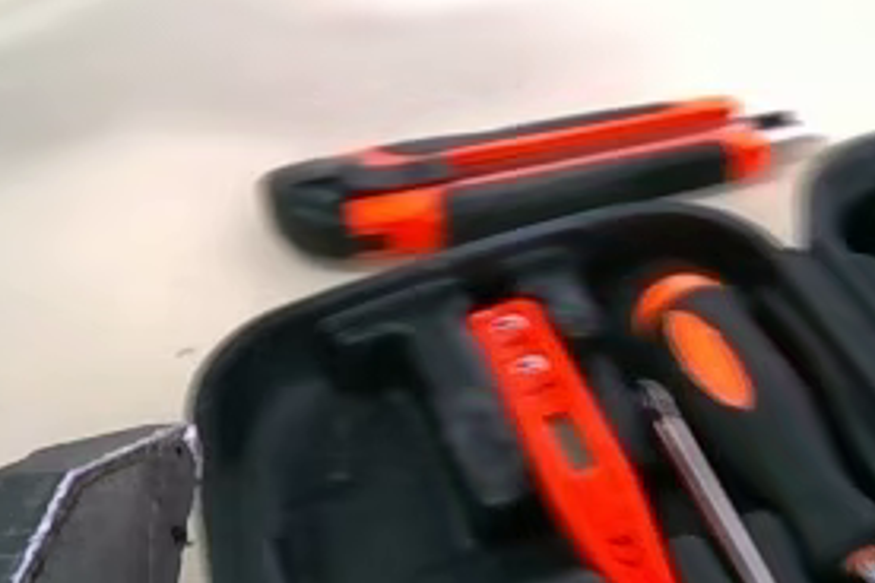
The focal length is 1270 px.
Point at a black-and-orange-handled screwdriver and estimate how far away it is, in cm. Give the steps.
Position in the image: (423, 198)
Edge pixels: (278, 219), (801, 137)
Span in pixels = sqrt((801 - 278)^2 + (219 - 137)^2) = 529 px
True span ≈ 15.0 cm
Depth = focal length * true span / span in pixels = 1270 * 15.0 / 529 = 36.0 cm
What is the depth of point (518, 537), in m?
0.261
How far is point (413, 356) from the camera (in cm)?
28.1
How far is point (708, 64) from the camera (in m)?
0.397
